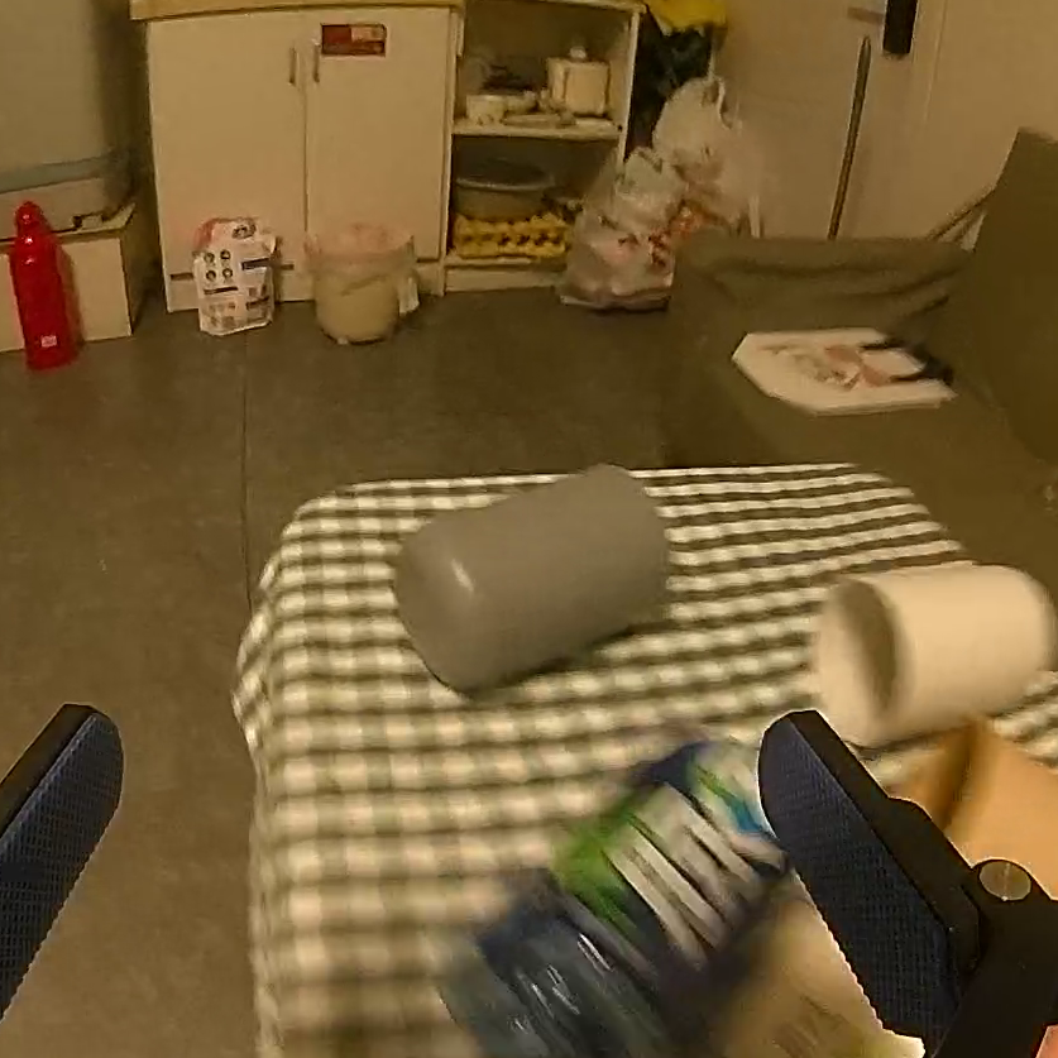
### Is the width of the grey cup at (x=531, y=578) larger than 5 inches?
No.

### Which way does the white cabinet at (x=297, y=135) need to move, left or right, to be horizontally centred in the photo?
Right.

### the move from the white cabinet at (x=297, y=135) to the washing machine at (x=13, y=47) in camera left/right, up/down, forward/back? (Unit: inches)
22.6 inches left, then 4.6 inches up, then 14.8 inches back.

### Give the horizontal direction the white cup at (x=936, y=654) has to move in to be centred in the image.
Left.

### With the red bottle as the goal, is the required motion of the white cup at (x=936, y=654) to the left or to the right in the image?
Left.

### In the image, does the washing machine at (x=13, y=47) appear up or down from the white cup at (x=936, y=654)?
Up.

### How should the grey-and-white checked cloth at (x=367, y=767) be displaced, using the camera's left/right, up/down and forward/back directions, so that it sits where the grey cup at (x=531, y=578) is? (Unit: inches)
2.4 inches right, then 2.8 inches up, then 0.4 inches forward.

### Toward the white cup at (x=936, y=654): does the white cabinet at (x=297, y=135) go closer to the camera or farther from the camera?
Closer.

